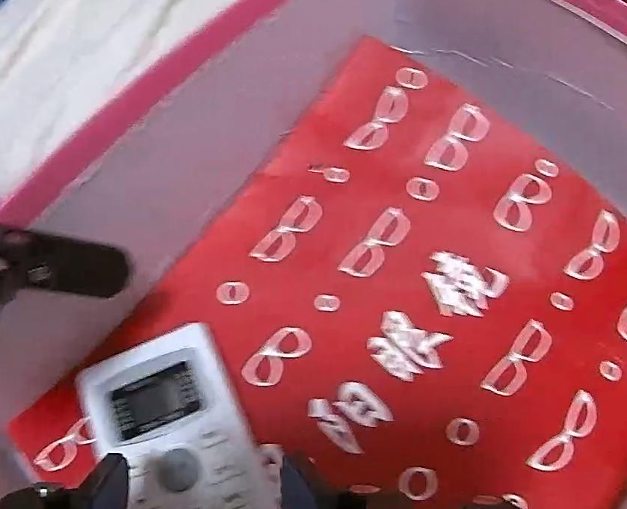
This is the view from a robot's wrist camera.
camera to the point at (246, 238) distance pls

Around 236 millimetres

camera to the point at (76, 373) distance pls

Around 207 millimetres

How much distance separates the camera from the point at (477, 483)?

Around 182 millimetres

